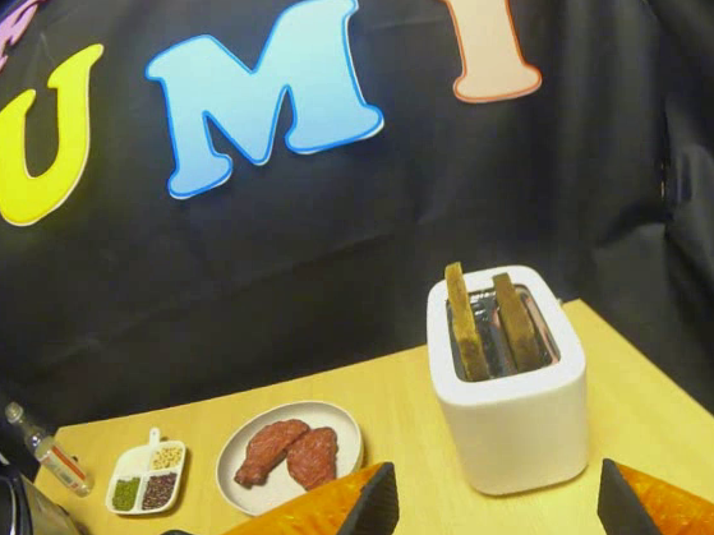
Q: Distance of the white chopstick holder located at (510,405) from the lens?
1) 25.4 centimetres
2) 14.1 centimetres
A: 1
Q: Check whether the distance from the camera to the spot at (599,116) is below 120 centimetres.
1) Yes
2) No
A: 1
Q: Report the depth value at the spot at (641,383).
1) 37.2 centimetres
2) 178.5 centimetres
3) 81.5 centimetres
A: 1
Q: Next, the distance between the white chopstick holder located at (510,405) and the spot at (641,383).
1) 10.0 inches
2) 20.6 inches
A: 1
